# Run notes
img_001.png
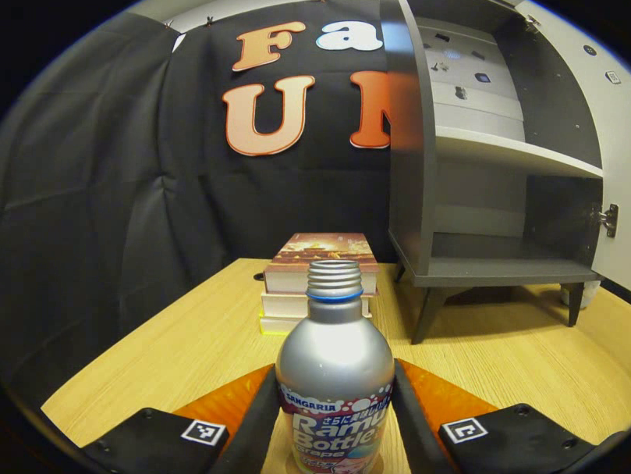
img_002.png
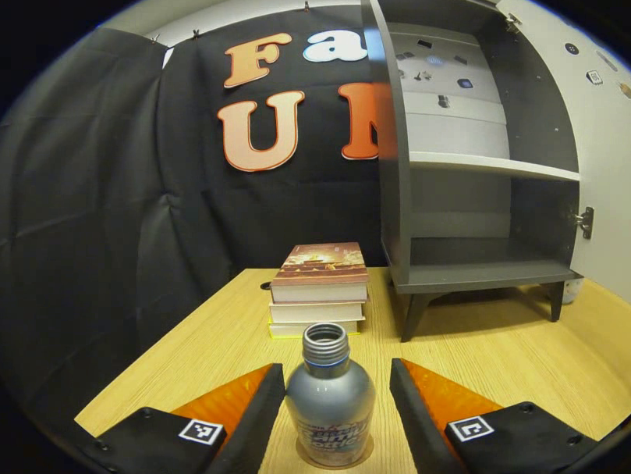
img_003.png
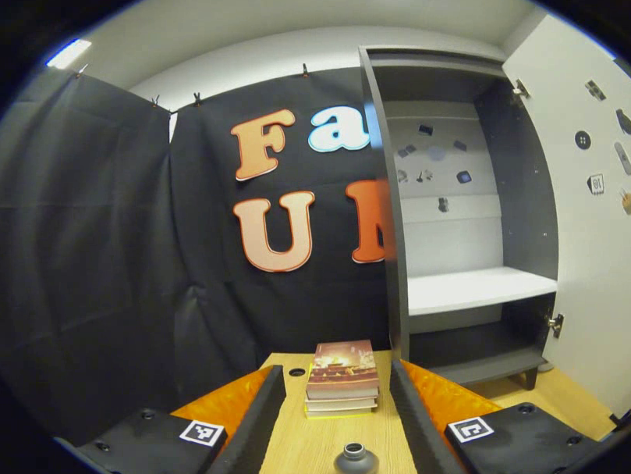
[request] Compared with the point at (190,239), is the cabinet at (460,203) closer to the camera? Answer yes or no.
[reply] Yes
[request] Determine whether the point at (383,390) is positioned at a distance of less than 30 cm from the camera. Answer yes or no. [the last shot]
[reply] No
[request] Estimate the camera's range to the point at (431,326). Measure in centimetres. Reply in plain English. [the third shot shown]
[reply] The depth is 62.7 cm.
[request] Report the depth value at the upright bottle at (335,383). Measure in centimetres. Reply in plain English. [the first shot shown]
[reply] I'd estimate 8.9 cm.
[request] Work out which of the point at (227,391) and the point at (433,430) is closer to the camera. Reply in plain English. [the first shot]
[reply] It's the point at (433,430).
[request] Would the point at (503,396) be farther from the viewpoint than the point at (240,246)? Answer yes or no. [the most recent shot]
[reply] No
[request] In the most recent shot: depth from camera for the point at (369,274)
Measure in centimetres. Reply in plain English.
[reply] Roughly 82.7 cm from the viewpoint.
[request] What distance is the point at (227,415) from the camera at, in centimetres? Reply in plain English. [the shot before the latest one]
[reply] The camera is 7.4 cm from the point at (227,415).
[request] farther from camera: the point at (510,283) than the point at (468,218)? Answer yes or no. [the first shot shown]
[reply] No
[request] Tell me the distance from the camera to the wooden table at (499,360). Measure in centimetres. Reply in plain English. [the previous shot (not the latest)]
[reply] Estimated at 27.3 cm.
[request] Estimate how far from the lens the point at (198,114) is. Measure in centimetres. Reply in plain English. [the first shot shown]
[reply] It's 77.3 cm away.
